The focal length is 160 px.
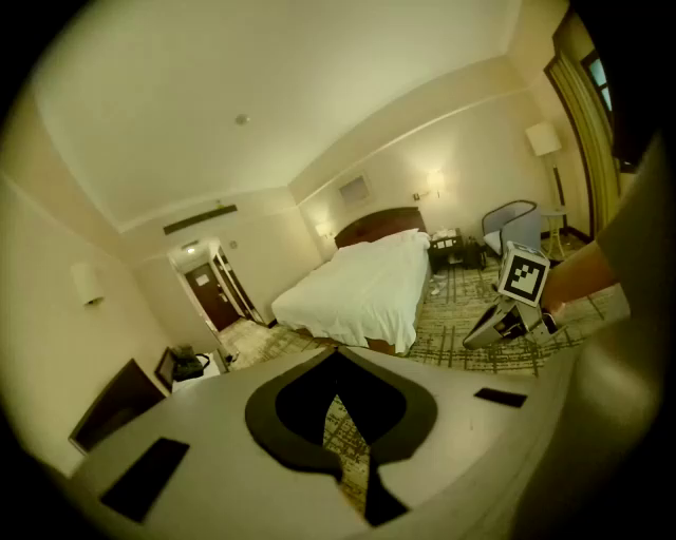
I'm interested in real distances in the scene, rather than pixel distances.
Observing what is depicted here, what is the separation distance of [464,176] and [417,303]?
2013 mm

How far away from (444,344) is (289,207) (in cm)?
375.8

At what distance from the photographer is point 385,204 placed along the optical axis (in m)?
2.563

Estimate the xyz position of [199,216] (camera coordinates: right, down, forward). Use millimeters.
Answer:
(-2346, -886, 2206)

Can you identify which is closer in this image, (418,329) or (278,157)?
(418,329)

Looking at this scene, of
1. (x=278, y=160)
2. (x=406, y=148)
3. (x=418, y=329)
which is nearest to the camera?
(x=418, y=329)

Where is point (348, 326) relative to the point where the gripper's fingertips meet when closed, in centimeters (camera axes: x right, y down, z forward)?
(11.4, 46.4, 122.8)

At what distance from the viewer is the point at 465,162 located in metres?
1.624

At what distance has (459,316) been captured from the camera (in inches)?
50.30

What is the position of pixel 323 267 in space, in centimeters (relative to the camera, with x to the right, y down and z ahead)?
(-17.8, -0.3, 271.5)

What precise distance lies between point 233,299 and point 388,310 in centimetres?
380.4

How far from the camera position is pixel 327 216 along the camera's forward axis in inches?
130.61

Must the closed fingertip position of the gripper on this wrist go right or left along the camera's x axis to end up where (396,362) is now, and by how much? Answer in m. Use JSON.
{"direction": "right", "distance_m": 0.027}

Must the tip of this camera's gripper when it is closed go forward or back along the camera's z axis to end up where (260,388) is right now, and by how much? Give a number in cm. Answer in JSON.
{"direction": "back", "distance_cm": 5.4}

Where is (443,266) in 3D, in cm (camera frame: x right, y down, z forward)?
(168.8, -1.9, 218.2)

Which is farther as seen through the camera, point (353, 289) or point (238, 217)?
point (238, 217)

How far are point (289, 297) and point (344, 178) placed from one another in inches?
92.34

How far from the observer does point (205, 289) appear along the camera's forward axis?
3.502m

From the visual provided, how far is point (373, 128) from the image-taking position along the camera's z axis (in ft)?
6.897

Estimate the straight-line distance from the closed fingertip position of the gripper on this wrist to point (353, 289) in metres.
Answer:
1.420

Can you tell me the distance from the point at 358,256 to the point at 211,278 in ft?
12.832

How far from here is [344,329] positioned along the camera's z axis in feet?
4.527

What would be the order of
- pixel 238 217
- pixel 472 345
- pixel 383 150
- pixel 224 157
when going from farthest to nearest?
pixel 238 217 → pixel 383 150 → pixel 224 157 → pixel 472 345

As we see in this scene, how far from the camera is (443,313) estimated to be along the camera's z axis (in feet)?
4.685

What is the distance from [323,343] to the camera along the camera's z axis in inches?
74.19

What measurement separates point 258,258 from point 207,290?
2.157 m

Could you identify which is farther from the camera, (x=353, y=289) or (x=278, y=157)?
(x=278, y=157)
